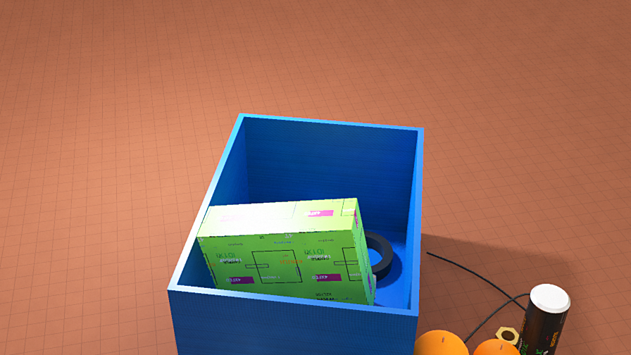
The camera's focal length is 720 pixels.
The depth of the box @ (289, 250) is 0.91 metres.
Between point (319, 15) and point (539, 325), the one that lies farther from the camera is point (319, 15).
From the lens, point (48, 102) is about 1.62 metres away.
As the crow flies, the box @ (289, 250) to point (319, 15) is 1.22 metres.
